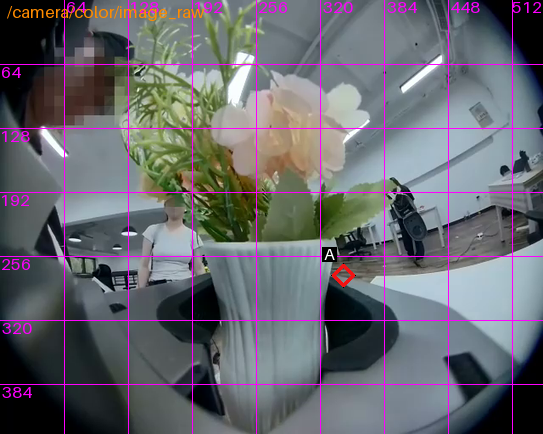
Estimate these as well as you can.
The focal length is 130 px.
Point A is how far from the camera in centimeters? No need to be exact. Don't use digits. Two hundred thirty-seven centimetres.
